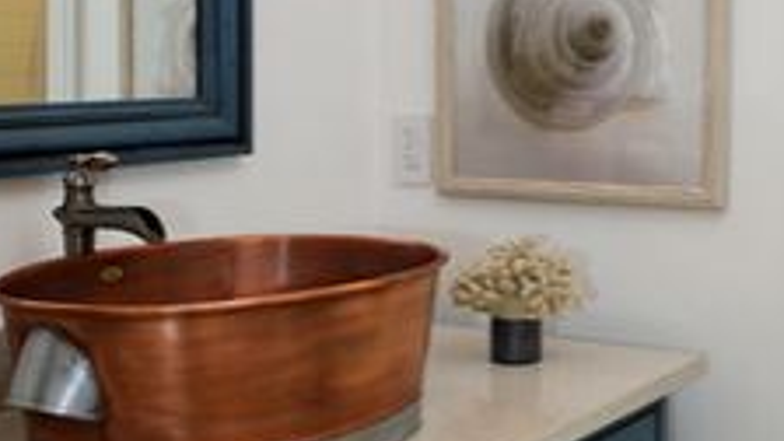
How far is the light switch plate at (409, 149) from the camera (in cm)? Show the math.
Endpoints: (412, 112), (411, 187)
True size ≈ 12.9 cm
Size in the image = √((412 - 411)² + (187 - 112)²) = 75 px
Focal length ≈ 1310 px
Distance = focal length · true size / size in the image = 1310 · 12.9 / 75 = 225.3 cm
